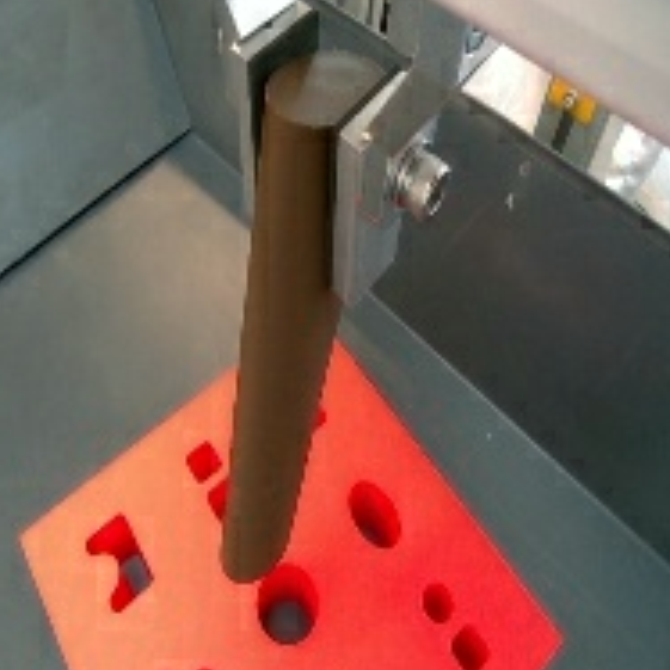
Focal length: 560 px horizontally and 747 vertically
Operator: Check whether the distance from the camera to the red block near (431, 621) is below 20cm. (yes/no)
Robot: no
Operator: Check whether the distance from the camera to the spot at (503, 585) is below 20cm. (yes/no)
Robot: no
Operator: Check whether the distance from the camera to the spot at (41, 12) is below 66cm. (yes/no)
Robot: yes
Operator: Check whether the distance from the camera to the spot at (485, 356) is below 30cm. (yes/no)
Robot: no
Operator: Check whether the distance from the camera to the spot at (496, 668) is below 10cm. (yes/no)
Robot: no
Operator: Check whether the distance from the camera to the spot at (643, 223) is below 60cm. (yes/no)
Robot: yes
